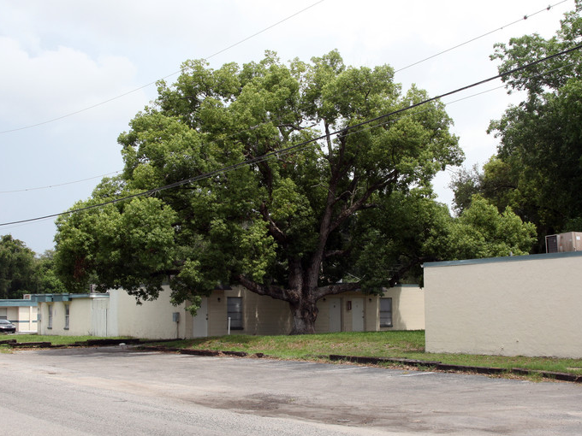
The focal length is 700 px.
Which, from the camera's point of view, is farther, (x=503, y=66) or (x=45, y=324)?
(x=45, y=324)

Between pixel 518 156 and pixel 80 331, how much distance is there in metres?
29.0

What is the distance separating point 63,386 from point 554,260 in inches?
531

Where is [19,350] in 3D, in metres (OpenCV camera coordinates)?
(-12.86, 6.30, 32.88)

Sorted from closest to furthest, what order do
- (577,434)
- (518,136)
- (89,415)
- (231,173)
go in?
(577,434)
(89,415)
(231,173)
(518,136)

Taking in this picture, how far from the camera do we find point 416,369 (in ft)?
61.6

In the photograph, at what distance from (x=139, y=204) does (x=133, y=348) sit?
26.8 ft

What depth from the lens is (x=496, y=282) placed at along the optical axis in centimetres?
2123

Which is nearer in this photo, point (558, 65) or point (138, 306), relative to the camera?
point (558, 65)

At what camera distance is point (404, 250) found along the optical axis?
118 feet

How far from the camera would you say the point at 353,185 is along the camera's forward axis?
115 ft

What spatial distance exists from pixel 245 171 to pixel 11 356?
12.5m

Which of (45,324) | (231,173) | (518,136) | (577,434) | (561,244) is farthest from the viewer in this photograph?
(45,324)

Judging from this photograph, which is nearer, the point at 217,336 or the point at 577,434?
the point at 577,434

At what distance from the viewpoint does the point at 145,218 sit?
2781 centimetres

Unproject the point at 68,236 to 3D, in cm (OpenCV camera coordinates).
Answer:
(-940, 78, 2945)

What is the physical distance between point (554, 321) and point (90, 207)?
19.0 m

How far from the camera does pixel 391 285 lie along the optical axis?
3670cm

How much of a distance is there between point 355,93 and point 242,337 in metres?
11.9

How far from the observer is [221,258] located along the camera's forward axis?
29596mm

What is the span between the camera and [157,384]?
652 inches

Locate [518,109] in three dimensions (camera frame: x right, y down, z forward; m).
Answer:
(12.03, -5.77, 37.41)

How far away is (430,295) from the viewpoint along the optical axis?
23233 mm
